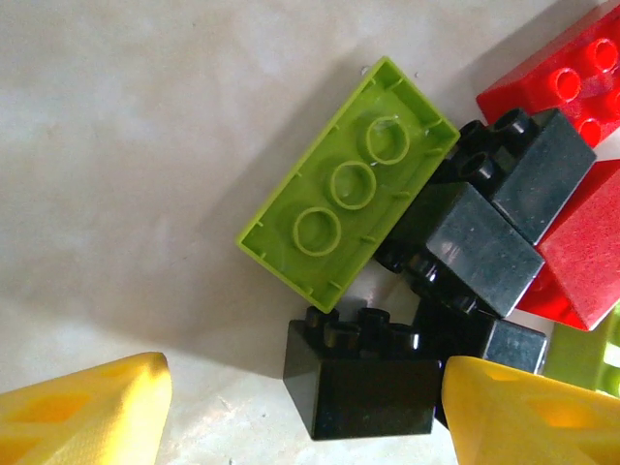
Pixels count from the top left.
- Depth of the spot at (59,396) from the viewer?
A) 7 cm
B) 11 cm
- A
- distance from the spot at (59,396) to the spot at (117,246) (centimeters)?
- 4 cm
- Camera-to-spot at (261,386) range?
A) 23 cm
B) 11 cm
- B
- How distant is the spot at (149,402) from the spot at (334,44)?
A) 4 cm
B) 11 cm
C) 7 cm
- B
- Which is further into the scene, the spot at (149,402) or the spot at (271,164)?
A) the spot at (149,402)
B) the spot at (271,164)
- B
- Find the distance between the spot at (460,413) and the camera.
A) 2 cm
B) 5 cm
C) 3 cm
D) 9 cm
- D
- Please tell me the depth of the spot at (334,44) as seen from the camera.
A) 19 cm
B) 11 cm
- B
